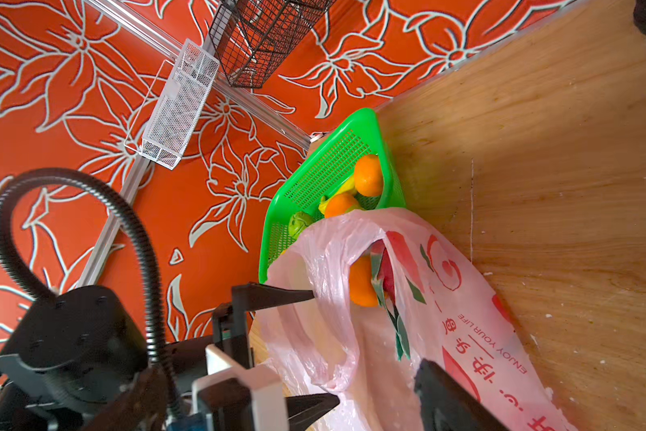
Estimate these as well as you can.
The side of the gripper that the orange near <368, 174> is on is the right.
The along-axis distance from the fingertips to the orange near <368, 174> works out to 41.0 cm.
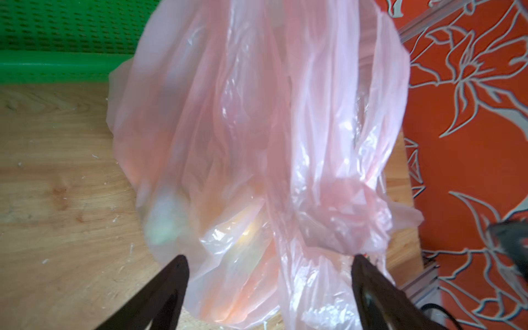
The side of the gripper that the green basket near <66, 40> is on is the left.
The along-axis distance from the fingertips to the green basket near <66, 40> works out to 20.0 cm.
